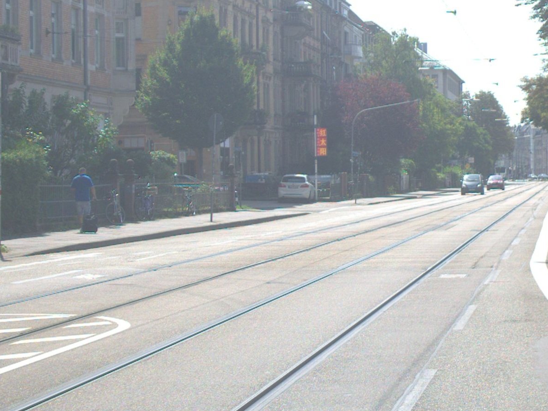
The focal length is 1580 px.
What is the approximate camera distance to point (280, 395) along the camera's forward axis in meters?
11.0

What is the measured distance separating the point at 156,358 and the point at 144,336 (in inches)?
64.5

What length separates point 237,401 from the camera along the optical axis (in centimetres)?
1055

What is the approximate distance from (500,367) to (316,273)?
11.8m

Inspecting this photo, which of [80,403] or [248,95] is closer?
[80,403]

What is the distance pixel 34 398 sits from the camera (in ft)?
35.7

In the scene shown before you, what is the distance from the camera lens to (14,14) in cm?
5435

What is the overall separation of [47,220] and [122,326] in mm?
23821

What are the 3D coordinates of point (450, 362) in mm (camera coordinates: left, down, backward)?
(-1405, 1242, -12530)

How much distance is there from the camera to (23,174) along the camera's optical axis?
124 feet

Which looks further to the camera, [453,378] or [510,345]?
[510,345]

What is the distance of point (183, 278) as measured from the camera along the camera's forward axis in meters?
23.1

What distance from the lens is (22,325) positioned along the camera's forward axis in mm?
16155

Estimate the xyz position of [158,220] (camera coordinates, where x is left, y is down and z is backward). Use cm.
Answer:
(348, 47, -4772)

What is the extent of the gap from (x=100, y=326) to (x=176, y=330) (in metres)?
0.96

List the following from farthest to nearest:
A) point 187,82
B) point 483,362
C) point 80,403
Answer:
point 187,82
point 483,362
point 80,403

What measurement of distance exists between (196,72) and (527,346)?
5897cm

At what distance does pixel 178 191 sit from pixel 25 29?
24.0ft

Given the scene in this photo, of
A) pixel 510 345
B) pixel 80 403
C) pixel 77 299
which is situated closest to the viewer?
pixel 80 403

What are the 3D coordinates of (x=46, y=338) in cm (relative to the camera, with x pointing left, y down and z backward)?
(215, 125, -1499)

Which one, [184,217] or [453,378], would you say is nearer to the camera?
[453,378]

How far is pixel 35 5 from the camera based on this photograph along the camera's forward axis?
186ft

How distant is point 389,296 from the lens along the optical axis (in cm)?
1911
